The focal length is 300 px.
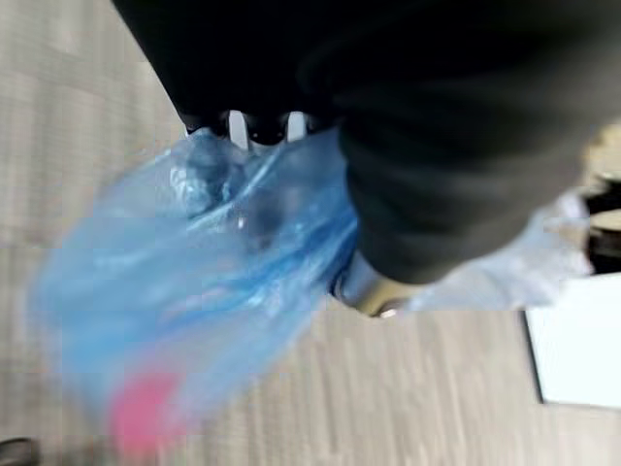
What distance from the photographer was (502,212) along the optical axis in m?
0.060

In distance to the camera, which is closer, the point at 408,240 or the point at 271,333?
the point at 408,240

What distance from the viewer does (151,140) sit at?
0.690 meters

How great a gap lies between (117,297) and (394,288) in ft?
0.343

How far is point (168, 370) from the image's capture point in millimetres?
160

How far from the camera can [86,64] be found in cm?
62.1

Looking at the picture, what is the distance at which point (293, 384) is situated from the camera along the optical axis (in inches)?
33.99

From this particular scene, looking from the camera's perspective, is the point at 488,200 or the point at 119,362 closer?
the point at 488,200

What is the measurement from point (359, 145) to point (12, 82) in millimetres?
767

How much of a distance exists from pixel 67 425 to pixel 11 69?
626 millimetres

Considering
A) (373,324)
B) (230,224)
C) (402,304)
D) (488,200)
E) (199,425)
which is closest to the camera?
(488,200)

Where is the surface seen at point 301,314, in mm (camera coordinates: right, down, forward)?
(-7, 29, 137)

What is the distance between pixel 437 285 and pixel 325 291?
8.8cm

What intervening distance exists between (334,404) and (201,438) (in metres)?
0.441

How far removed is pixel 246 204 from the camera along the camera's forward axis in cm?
13.7

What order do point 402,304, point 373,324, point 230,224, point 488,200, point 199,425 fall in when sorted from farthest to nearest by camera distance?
1. point 373,324
2. point 199,425
3. point 230,224
4. point 402,304
5. point 488,200

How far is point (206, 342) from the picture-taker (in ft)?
0.476

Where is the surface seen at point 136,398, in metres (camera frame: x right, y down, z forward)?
(-0.100, 0.081, 0.168)

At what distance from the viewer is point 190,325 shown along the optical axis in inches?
5.29

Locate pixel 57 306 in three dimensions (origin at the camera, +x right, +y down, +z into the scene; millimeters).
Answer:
(-104, 22, 122)

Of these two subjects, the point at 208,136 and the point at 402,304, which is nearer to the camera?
the point at 402,304

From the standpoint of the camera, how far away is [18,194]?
20.02 inches

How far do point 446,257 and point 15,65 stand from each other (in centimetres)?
80.6
